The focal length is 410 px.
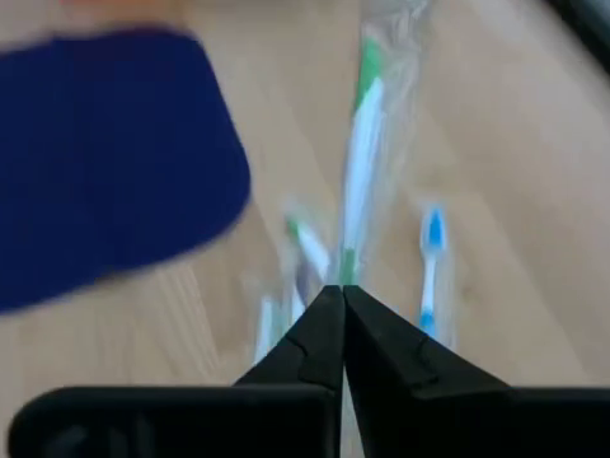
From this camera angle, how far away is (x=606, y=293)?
0.811 ft

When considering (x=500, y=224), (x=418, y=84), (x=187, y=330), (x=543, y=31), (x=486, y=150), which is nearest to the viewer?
(x=187, y=330)

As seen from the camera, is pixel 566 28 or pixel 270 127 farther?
pixel 566 28

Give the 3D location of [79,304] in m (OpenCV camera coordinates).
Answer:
(-0.119, 0.040, 0.214)

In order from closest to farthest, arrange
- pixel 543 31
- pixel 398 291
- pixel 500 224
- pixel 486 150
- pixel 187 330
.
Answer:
1. pixel 187 330
2. pixel 398 291
3. pixel 500 224
4. pixel 486 150
5. pixel 543 31

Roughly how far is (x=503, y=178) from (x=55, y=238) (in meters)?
0.281

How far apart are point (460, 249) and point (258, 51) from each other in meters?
0.201

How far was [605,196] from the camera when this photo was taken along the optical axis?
0.277m

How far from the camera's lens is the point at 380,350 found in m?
0.070

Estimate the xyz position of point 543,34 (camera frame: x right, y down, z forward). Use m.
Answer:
(0.198, -0.162, 0.342)

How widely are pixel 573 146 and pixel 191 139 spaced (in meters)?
0.267

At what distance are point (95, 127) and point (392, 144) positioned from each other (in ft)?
0.637

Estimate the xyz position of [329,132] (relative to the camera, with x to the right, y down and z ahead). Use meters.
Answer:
(0.017, -0.065, 0.279)

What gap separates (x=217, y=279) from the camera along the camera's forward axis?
228 mm

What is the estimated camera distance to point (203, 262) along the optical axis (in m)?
0.231

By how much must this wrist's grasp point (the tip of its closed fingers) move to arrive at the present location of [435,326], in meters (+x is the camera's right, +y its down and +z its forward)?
(0.063, 0.035, 0.117)

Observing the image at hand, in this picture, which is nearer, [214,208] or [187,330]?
[187,330]

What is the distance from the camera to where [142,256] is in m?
0.227

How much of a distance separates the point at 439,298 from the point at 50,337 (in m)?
0.209

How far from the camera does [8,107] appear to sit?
0.260 meters

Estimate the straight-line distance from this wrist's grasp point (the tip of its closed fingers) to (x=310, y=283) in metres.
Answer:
0.123

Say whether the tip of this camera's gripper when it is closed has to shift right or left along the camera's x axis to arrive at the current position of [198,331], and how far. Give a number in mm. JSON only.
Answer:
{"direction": "left", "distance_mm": 65}

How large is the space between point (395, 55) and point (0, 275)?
0.299 m

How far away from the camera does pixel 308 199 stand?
25.5cm

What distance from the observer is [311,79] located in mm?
297

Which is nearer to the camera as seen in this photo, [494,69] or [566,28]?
[494,69]

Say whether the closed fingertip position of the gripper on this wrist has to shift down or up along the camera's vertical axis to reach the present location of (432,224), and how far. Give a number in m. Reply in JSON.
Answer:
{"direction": "up", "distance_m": 0.022}
